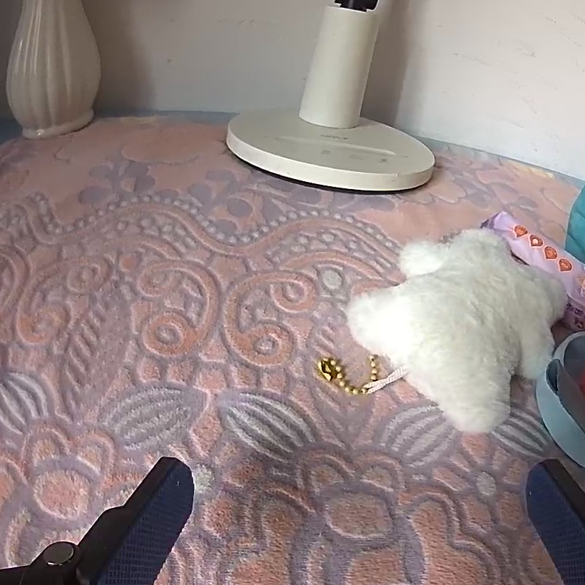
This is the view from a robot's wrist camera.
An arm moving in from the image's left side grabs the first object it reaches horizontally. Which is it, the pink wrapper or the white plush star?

the white plush star

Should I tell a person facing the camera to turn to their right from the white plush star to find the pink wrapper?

no

